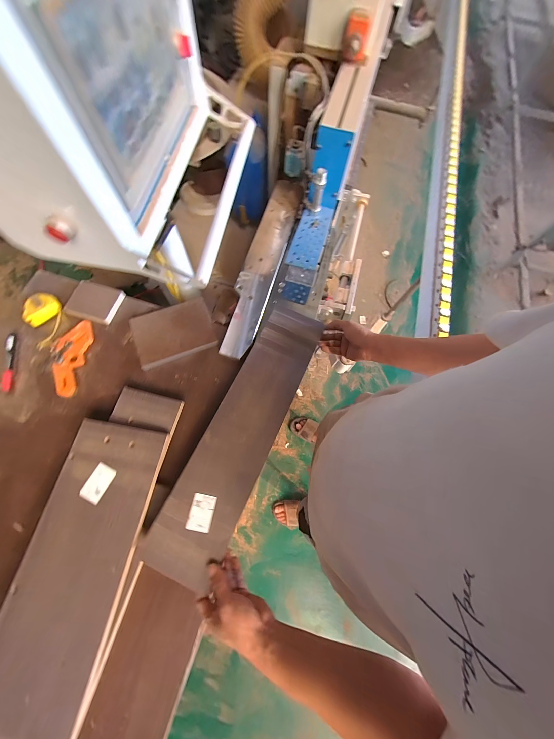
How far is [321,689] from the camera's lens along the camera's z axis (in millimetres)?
326

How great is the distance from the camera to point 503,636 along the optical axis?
153 mm

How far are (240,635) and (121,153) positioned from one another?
67.5 centimetres

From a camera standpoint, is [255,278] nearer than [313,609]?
Yes

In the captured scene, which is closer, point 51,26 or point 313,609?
point 51,26

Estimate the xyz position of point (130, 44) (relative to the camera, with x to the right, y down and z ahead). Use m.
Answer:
(-0.174, -0.385, 0.301)

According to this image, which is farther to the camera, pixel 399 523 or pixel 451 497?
pixel 399 523

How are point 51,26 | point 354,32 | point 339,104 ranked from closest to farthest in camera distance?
point 51,26
point 354,32
point 339,104

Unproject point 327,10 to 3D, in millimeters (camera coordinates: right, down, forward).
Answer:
(117, -825, 583)

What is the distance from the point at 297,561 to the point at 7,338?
1375 mm

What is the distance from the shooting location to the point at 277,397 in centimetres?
55.5

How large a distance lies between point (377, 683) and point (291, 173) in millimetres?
1004

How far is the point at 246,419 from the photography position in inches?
21.28

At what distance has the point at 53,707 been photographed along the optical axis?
384 millimetres

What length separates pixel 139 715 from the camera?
1.385 ft

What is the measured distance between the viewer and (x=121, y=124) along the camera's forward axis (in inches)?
12.27

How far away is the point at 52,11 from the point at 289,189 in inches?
26.06

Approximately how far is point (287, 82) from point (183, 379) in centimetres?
85.7

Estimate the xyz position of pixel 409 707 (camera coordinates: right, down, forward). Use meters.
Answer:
(0.156, 0.396, 0.297)

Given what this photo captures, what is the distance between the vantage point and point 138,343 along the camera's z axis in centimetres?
61.4

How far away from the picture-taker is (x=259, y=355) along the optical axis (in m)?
0.60

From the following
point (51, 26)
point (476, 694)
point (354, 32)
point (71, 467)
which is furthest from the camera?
point (354, 32)

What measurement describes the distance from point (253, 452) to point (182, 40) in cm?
69.6
